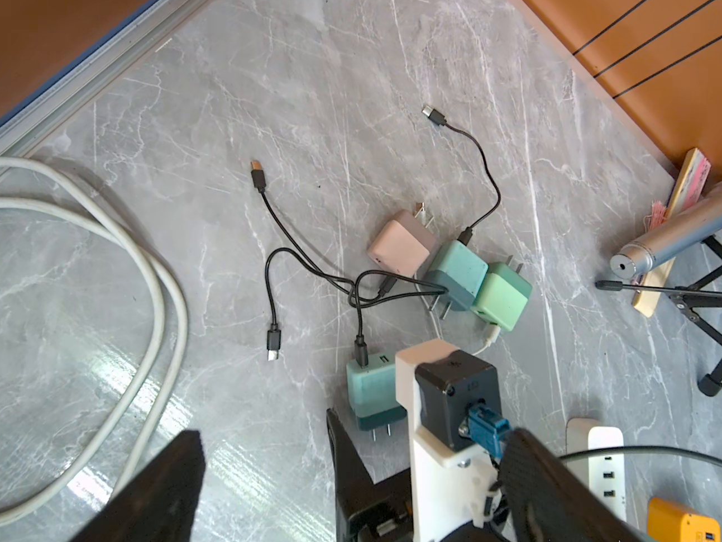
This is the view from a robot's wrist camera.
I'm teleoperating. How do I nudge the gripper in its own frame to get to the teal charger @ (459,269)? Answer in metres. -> Right 0.089 metres; down 0.081 metres; forward 0.215 metres
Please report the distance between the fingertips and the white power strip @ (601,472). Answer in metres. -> Approximately 0.351 metres
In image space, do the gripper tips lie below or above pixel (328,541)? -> Above
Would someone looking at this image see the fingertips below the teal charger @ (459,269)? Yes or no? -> Yes
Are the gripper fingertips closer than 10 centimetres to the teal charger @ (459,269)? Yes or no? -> No
